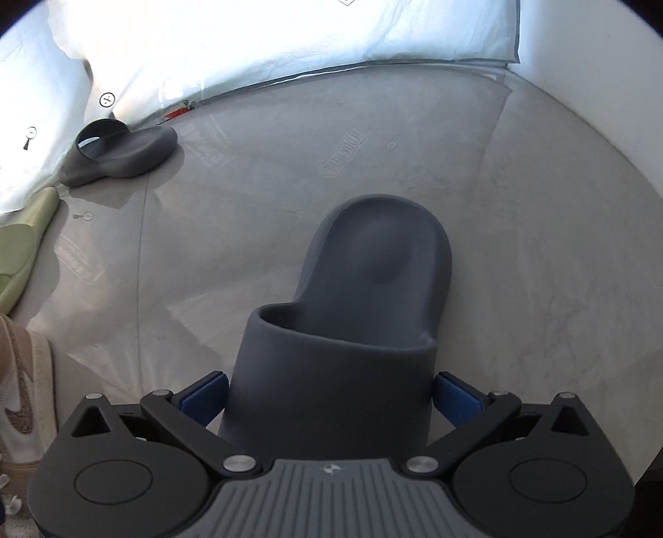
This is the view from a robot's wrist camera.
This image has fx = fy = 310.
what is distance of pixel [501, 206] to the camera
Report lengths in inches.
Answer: 10.4 inches
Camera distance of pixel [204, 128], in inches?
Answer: 15.2 inches
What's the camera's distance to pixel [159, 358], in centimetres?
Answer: 20.3 centimetres
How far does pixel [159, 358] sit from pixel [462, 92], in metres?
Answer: 0.589 metres
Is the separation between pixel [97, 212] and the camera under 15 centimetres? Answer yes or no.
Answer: no
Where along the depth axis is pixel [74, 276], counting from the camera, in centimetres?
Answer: 25.9 centimetres
